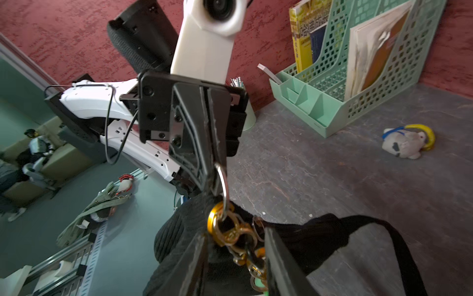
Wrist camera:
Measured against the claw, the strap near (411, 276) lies right.
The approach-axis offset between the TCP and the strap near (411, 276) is 3.7 in.
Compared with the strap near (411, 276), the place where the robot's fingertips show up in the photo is higher.
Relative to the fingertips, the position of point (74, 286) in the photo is lower.
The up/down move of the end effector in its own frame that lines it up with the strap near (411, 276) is 8.5 in down.
